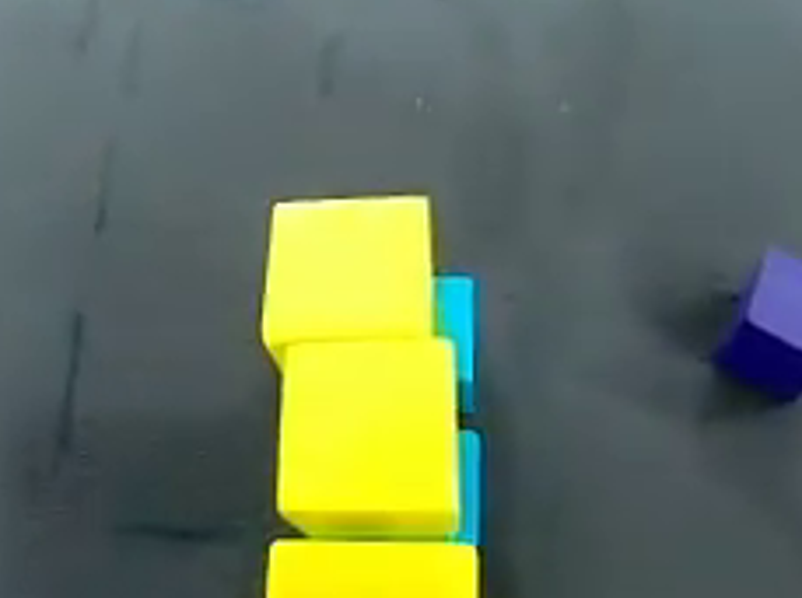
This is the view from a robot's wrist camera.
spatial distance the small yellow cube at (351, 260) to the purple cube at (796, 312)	13.4 cm
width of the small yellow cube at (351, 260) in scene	3.1 cm
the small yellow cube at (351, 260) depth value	13.7 cm
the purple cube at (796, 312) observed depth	18.4 cm
